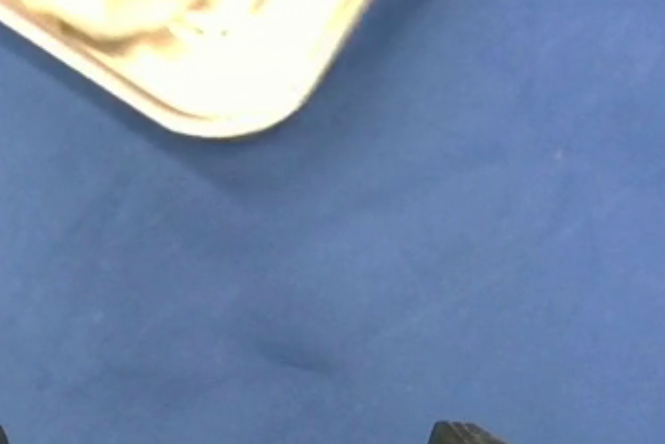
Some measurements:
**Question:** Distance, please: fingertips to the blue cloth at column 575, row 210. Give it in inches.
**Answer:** 5.7

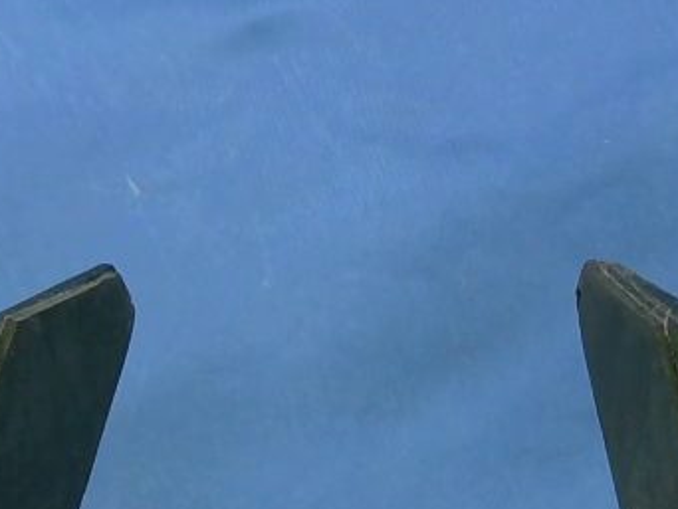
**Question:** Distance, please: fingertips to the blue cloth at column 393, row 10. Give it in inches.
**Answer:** 6.2

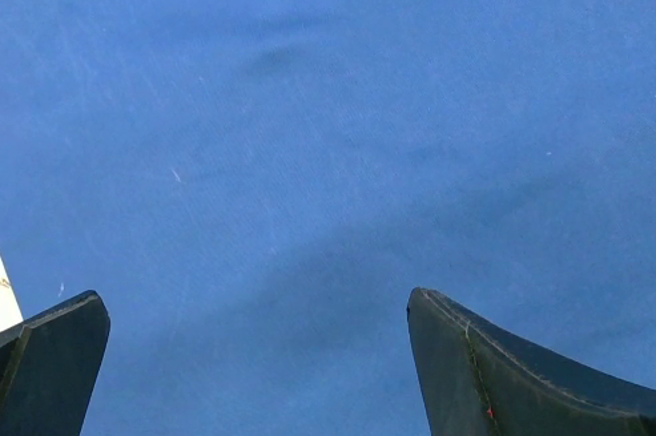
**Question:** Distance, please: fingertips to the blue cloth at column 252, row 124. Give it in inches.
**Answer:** 5.4

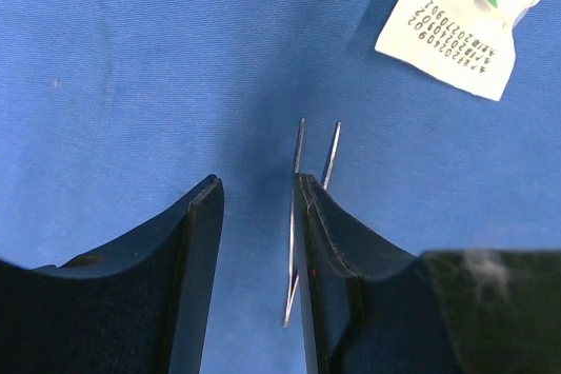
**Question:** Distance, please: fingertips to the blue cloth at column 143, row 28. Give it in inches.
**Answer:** 2.8

